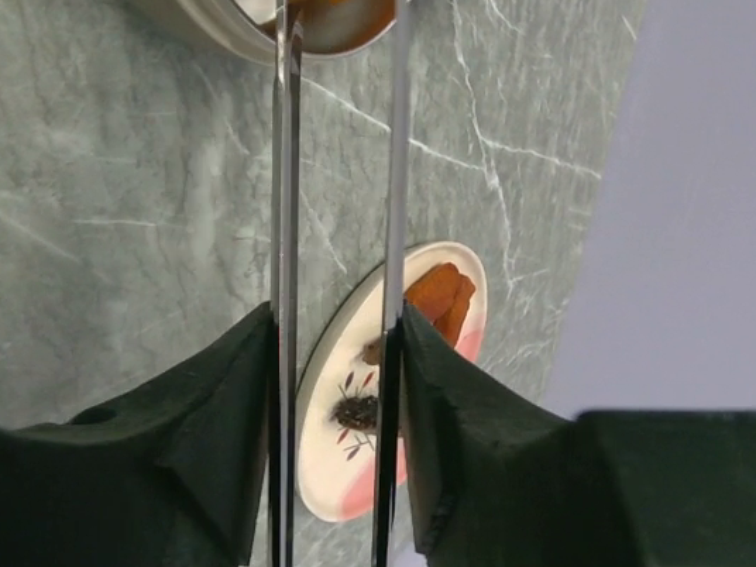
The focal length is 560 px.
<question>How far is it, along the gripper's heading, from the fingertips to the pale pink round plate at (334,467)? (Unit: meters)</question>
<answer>0.040</answer>
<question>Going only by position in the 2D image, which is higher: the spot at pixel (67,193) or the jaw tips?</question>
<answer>the spot at pixel (67,193)</answer>
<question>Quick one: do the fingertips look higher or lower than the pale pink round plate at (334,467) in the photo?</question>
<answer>higher</answer>
